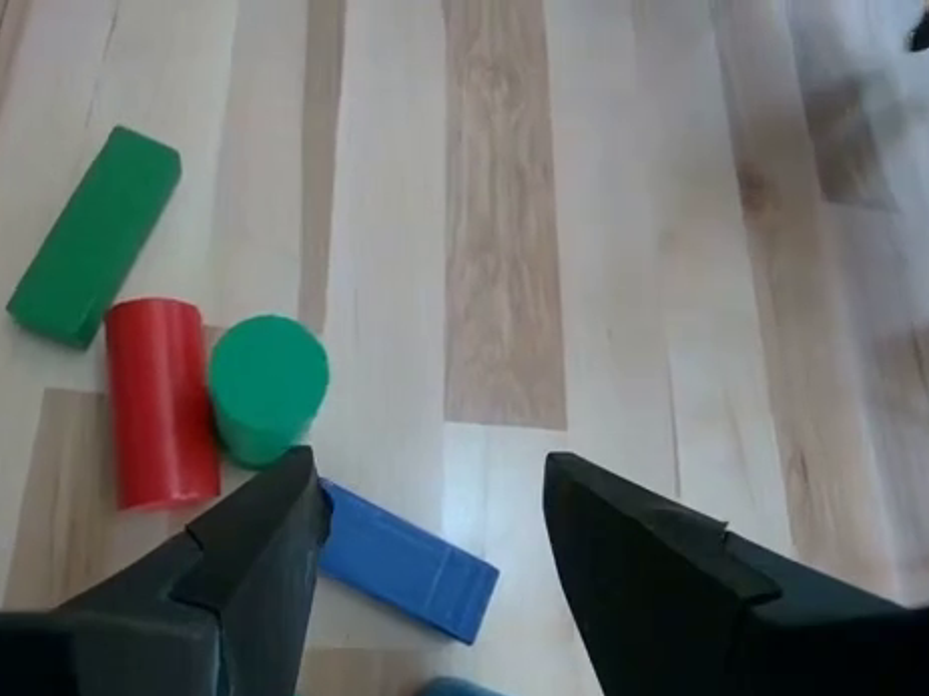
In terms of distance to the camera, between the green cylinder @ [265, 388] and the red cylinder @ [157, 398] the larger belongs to the red cylinder.
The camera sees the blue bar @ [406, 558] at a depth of 20 cm.
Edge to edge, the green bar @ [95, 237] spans 3 cm.
